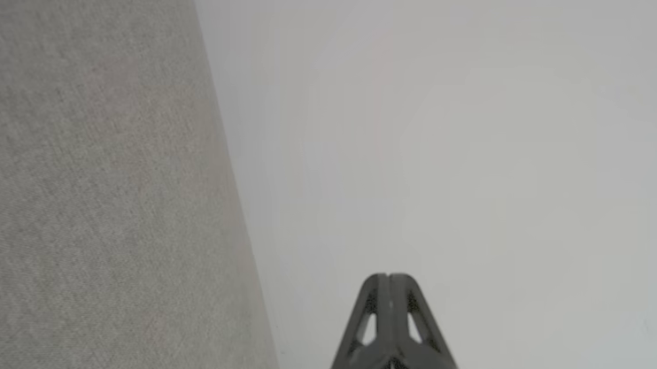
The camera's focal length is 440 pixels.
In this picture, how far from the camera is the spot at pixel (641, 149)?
50.8 centimetres
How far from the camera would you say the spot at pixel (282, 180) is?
62.5 centimetres
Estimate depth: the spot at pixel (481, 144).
55.1 centimetres
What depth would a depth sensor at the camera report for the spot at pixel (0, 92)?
17.9 centimetres
